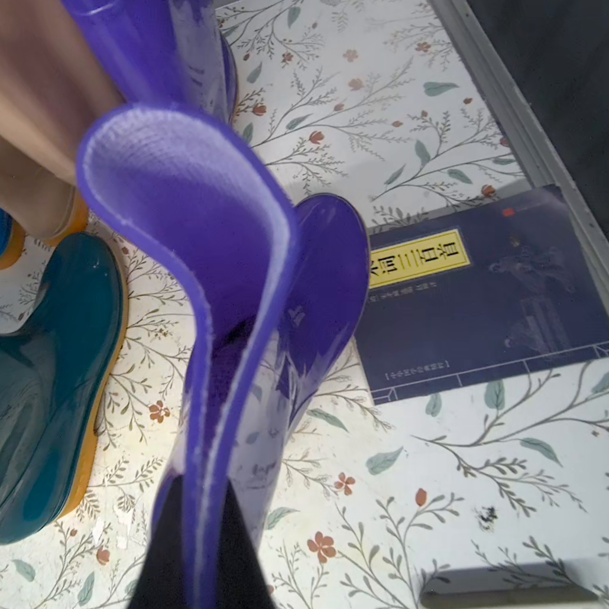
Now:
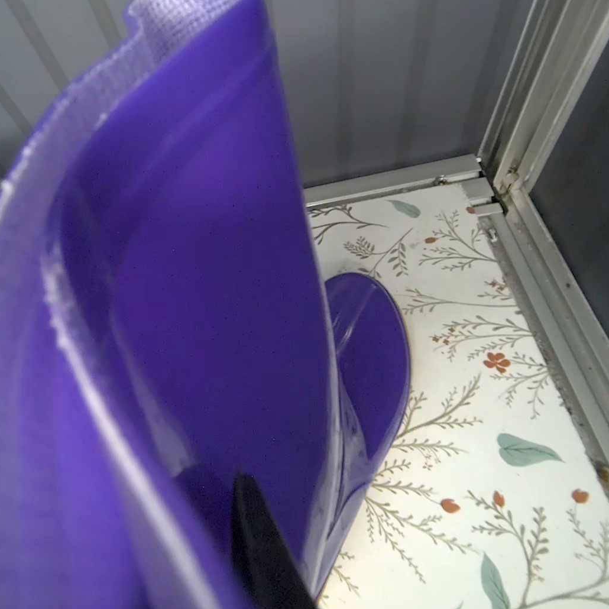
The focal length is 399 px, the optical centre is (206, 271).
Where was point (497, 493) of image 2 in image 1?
[424, 112]
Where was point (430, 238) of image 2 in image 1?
out of view
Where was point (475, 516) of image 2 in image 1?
[412, 125]
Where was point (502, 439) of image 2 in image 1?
[427, 85]
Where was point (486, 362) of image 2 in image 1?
[417, 49]
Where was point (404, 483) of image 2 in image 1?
[371, 120]
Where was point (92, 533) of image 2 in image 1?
moved
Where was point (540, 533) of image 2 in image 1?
[446, 122]
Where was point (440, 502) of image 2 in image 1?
[393, 124]
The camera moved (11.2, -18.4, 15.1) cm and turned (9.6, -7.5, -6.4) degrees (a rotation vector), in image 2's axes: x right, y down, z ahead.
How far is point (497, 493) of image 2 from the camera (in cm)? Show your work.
Same point in image 1: (424, 112)
Lens distortion: small, but non-square pixels can throw off triangulation
Estimated depth ≈ 24.2 cm
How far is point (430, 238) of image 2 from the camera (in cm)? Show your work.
Same point in image 1: out of view, so can't triangulate
Estimated depth ≈ 33.7 cm
